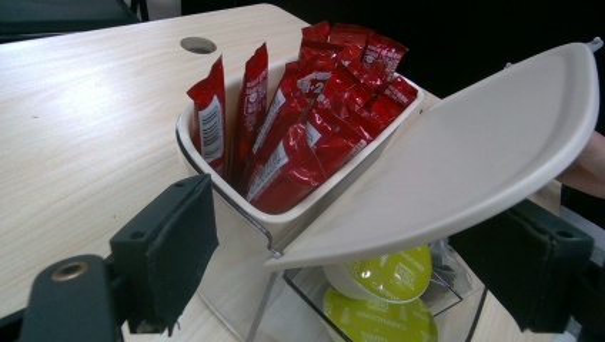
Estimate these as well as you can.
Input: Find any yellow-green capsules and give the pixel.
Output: (388, 274)
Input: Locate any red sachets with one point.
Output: (300, 121)
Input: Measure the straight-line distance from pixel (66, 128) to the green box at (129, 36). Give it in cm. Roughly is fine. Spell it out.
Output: no green box in this image
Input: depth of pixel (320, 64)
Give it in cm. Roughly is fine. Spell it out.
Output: seventeen centimetres
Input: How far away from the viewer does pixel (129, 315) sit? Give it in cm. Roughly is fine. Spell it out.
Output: seven centimetres
